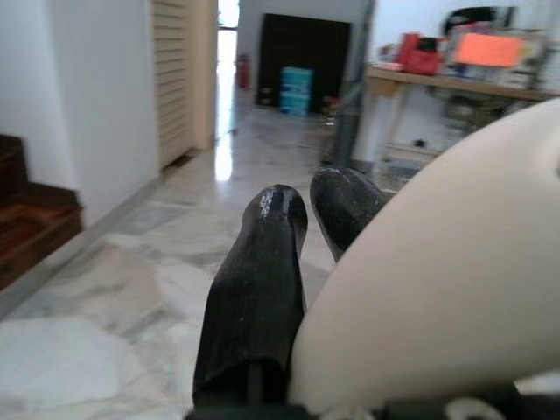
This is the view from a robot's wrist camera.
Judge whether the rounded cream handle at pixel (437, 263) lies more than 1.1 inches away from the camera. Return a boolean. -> True
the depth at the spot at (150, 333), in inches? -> 41.4 inches.
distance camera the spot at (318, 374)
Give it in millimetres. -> 71 millimetres.
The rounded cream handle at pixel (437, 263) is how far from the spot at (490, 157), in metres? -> 0.022 metres.
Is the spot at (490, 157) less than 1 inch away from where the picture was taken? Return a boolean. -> False
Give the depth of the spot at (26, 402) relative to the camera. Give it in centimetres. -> 85.1 centimetres.
